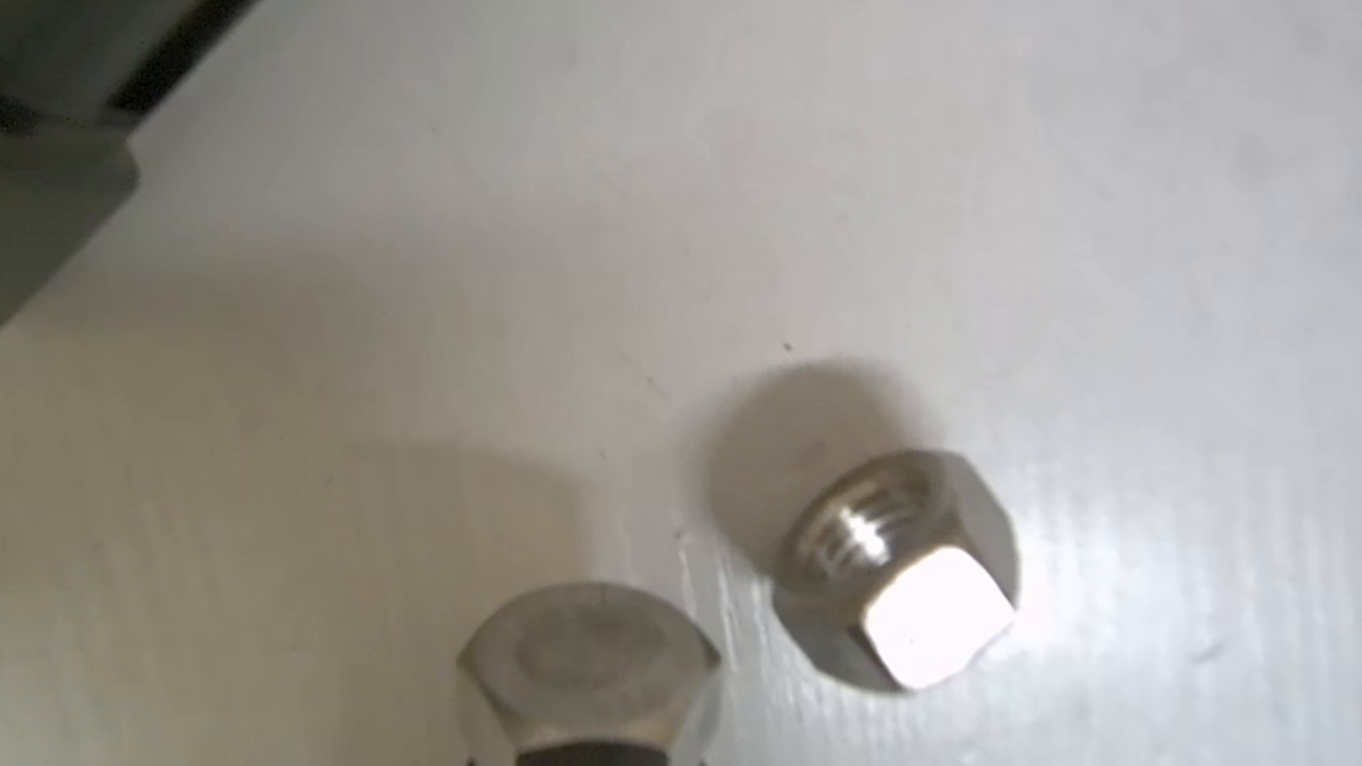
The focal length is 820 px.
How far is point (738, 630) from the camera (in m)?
0.10
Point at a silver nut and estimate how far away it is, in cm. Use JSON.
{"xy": [895, 567], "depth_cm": 7.9}
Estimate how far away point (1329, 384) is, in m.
0.10
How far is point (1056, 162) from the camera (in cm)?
9.2
